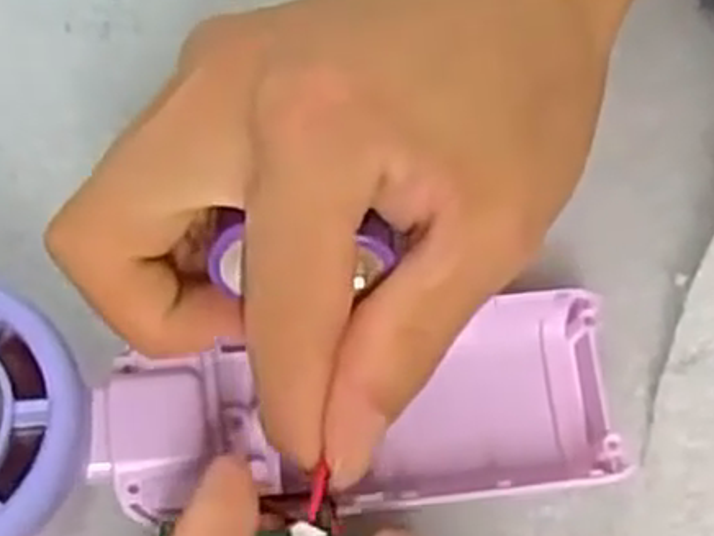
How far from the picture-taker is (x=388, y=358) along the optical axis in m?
0.216

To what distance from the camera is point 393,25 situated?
0.711 ft

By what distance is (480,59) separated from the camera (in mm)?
212

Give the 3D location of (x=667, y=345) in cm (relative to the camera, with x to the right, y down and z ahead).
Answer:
(7.3, 1.8, 26.4)

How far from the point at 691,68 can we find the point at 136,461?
6.77 inches

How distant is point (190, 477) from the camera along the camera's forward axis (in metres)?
0.224

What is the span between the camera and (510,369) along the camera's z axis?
0.836ft

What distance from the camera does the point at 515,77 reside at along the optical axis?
0.708 ft

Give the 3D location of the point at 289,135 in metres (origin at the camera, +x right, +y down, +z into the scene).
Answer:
(-0.012, -0.023, 0.200)

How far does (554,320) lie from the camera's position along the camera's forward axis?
0.838 feet

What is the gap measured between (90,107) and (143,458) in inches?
3.91

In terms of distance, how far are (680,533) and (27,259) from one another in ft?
0.532

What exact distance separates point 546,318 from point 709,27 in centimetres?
10.1

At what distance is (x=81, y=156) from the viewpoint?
0.279 meters

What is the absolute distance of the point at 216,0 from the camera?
294 millimetres

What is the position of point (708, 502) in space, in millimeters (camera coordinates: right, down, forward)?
(78, 52, 248)
